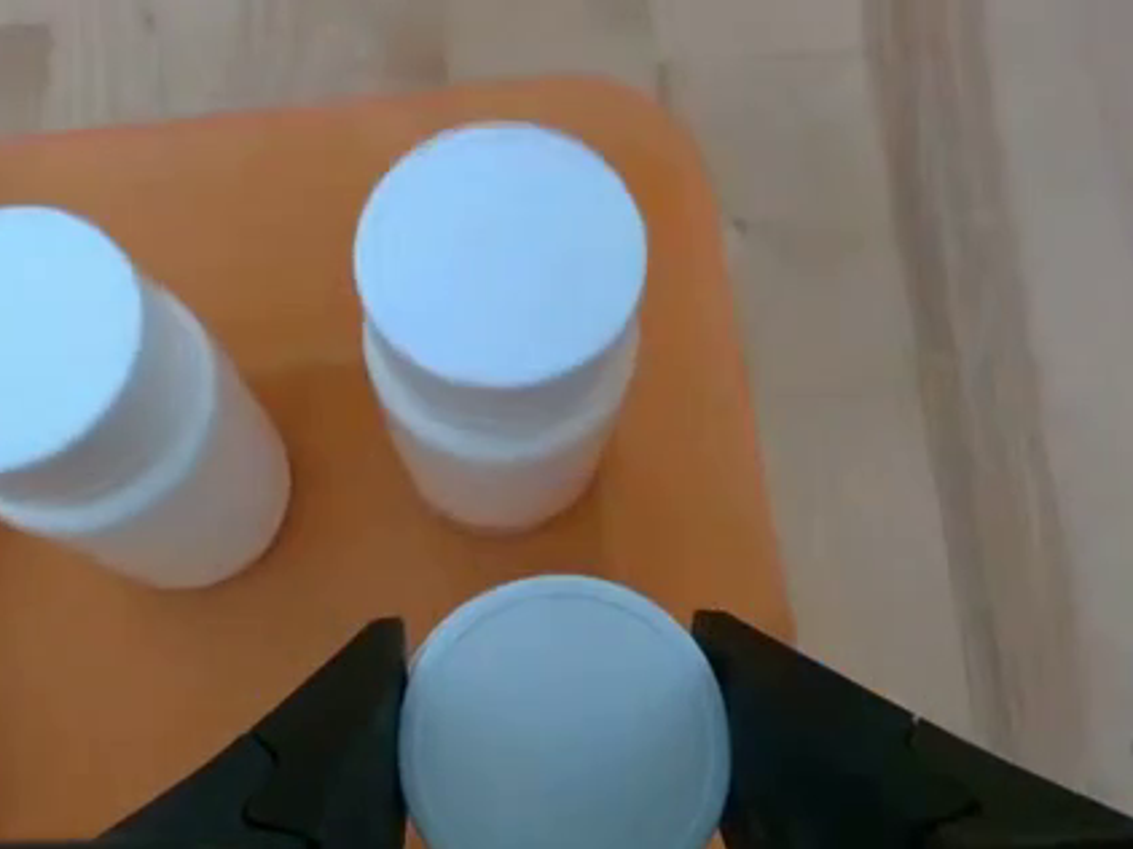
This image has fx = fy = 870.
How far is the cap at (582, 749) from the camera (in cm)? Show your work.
Actual size ≈ 3.2 cm
Endpoints: (401, 749), (726, 749)
Size in pixels = 726 - 401 = 325 px
Depth = focal length × actual size / size in pixels = 870 × 3.2 / 325 = 8.6 cm
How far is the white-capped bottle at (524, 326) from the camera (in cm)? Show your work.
Actual size ≈ 3.1 cm
Endpoints: (363, 326), (634, 326)
Size in pixels = 634 - 363 = 271 px
Depth = focal length × actual size / size in pixels = 870 × 3.1 / 271 = 10.0 cm
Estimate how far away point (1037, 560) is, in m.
0.160
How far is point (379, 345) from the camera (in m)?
0.105
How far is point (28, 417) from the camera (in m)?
0.099
